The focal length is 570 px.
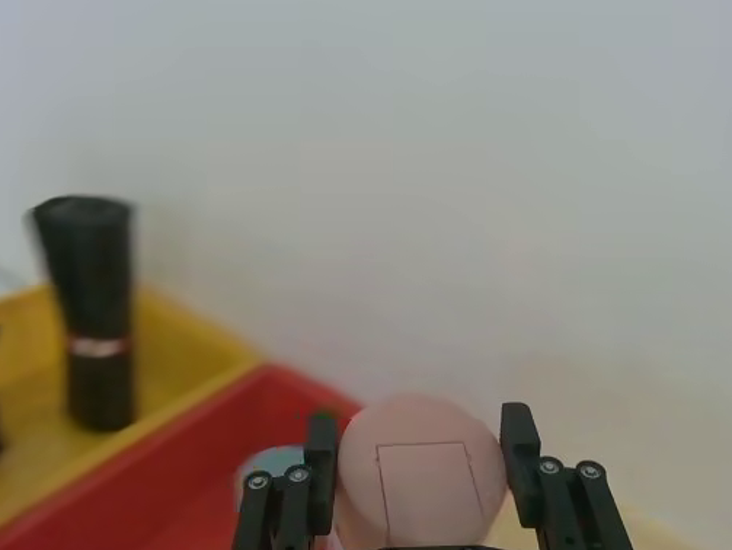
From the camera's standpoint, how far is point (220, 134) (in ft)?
1.239

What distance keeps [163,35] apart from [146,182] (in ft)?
0.342

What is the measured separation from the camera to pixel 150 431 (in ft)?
1.020

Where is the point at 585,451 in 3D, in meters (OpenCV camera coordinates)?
(0.125, 0.101, 0.314)

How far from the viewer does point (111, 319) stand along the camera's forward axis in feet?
1.185

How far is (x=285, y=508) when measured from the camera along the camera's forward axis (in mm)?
133

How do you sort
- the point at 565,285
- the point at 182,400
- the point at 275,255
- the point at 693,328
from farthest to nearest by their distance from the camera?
the point at 275,255 → the point at 182,400 → the point at 565,285 → the point at 693,328

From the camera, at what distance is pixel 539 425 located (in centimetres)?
32.4

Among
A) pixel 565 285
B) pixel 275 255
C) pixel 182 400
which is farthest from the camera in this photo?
pixel 275 255

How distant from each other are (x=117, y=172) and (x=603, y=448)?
1.259 ft

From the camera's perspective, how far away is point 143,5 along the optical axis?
0.371 meters

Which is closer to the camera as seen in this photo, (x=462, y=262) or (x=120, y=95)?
(x=462, y=262)

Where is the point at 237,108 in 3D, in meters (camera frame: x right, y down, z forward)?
(-0.079, -0.103, 0.364)

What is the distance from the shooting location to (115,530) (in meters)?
0.301

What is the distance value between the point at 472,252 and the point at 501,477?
171 millimetres

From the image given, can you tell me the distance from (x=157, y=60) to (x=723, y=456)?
0.404 meters

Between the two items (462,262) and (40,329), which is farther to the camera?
(40,329)

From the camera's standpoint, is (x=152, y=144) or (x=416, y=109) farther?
(x=152, y=144)

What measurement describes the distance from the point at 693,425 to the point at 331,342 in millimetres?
219

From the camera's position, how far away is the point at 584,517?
13.6 centimetres

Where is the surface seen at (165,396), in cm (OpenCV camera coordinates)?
(-14.8, 9.0, 42.6)

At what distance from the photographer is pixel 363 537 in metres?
0.156

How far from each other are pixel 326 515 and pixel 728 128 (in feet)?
0.730
